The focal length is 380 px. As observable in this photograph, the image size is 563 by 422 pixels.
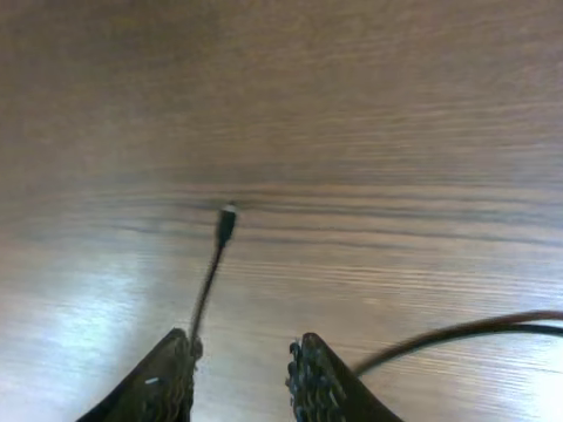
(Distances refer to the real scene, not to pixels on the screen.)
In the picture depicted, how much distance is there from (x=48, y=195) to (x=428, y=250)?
0.914 ft

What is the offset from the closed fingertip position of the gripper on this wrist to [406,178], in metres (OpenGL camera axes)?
(0.075, 0.052, -0.115)

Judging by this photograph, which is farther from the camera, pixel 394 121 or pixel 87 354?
pixel 87 354

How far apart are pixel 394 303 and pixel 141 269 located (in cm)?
18.0

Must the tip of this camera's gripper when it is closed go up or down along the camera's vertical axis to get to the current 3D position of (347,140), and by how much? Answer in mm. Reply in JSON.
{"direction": "up", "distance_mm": 73}

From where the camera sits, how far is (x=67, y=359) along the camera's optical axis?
33.8cm

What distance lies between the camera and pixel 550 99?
182 millimetres

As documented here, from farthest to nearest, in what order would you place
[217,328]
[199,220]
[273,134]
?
[217,328] → [199,220] → [273,134]

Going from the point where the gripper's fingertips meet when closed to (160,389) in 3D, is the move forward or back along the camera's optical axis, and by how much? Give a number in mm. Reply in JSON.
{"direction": "back", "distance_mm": 29}

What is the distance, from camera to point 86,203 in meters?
0.28

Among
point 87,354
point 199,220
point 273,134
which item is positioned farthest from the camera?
point 87,354

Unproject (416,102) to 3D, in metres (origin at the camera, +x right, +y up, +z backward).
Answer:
(0.067, 0.055, -0.198)

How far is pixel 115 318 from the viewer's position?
0.994 ft

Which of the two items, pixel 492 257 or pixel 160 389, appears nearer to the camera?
pixel 160 389

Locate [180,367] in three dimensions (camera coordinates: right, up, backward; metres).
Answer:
(-0.023, -0.035, -0.083)

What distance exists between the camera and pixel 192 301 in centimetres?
27.4

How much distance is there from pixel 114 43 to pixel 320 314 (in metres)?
0.22

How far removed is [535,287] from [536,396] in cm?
6.6

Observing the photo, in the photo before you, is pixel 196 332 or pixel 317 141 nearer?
pixel 317 141

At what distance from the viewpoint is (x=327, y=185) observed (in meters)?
0.22

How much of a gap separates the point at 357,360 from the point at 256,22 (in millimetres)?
213

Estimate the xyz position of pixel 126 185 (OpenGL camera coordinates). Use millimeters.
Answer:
(-112, 18, -264)

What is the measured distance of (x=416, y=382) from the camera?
24.0 centimetres

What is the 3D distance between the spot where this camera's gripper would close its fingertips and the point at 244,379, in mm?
207

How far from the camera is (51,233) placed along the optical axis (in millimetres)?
299

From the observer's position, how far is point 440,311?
22.3cm

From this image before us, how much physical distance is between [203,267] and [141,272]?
0.06 meters
